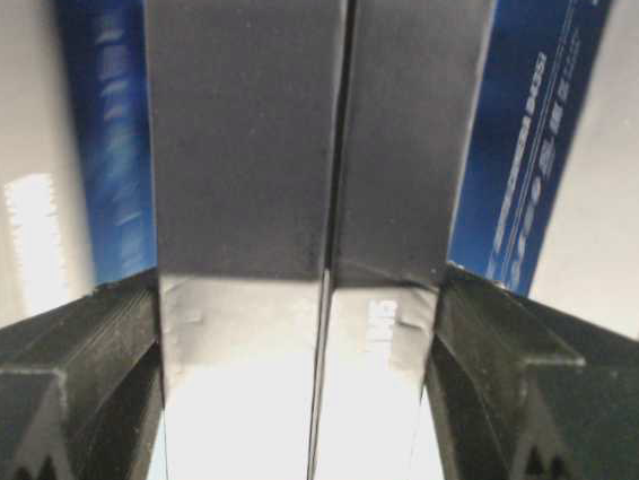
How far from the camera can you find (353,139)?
0.117 m

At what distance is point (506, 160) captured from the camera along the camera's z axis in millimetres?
212

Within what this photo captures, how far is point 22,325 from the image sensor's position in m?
0.110

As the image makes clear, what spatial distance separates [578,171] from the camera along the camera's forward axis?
0.167 metres

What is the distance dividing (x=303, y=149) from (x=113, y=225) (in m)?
0.096

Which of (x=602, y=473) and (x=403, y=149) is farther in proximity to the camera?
(x=403, y=149)

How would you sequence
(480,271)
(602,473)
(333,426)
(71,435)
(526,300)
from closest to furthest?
(602,473), (71,435), (526,300), (333,426), (480,271)

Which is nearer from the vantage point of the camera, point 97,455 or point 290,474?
point 97,455

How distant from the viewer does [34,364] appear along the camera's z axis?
0.095 metres

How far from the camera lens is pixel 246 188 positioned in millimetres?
122

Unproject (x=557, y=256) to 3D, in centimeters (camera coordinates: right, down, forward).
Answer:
(5.7, 0.4, 17.9)

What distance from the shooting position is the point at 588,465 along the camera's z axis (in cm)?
8.1

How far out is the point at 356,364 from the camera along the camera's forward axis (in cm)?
13.8

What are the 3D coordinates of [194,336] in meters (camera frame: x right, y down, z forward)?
(-0.023, 0.018, 0.136)

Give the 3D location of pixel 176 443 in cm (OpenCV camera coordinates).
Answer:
(-2.9, 4.2, 14.9)

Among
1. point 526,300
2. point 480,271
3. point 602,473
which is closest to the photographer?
point 602,473

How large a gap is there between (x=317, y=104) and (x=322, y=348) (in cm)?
4.7

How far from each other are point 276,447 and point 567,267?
84 millimetres

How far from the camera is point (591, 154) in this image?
6.51 inches

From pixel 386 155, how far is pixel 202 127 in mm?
30

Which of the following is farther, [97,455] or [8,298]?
[8,298]

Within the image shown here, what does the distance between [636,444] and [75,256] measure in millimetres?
137

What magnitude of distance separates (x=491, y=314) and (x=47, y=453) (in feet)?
0.224
